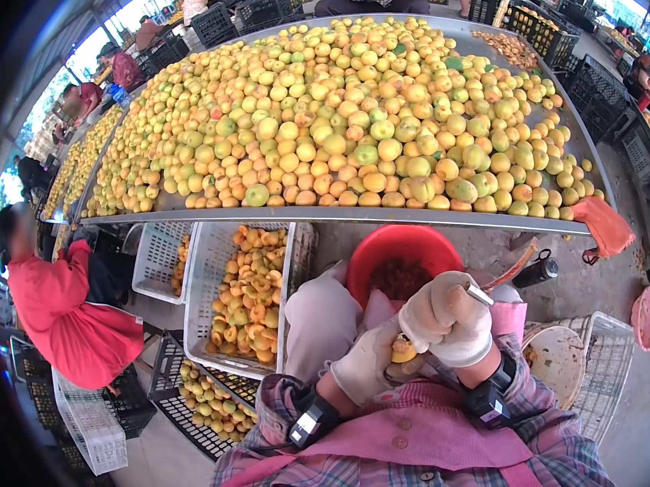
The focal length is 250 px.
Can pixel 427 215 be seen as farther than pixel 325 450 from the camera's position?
Yes

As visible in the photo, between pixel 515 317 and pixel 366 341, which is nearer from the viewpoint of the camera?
pixel 366 341

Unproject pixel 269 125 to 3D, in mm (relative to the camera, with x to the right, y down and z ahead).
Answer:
(-141, -278, 540)

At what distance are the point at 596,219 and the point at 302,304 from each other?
2.280 ft

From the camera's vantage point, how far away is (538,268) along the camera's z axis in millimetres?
549

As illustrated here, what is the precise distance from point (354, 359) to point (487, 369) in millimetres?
157

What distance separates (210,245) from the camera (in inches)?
31.67

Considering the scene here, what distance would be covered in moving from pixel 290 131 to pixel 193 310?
60.2 centimetres

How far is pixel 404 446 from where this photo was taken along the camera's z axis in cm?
18.0

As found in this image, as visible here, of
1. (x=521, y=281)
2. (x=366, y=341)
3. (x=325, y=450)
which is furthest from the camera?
(x=521, y=281)

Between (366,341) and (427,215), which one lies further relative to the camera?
(427,215)

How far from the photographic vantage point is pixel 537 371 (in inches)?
20.95

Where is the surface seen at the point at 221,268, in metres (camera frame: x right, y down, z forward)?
(-0.383, 0.090, 0.862)

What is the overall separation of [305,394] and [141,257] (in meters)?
0.93

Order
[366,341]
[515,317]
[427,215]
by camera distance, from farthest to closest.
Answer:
1. [427,215]
2. [515,317]
3. [366,341]

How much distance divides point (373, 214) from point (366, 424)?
34.1cm

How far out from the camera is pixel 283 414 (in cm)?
25.8

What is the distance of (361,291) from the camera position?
0.65 metres

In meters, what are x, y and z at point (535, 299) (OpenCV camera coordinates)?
(0.779, 0.214, 0.669)

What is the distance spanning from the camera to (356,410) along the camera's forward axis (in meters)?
0.27

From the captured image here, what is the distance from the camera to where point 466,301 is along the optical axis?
0.550 feet

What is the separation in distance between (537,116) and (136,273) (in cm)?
156.2

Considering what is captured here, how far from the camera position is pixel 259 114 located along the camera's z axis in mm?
572
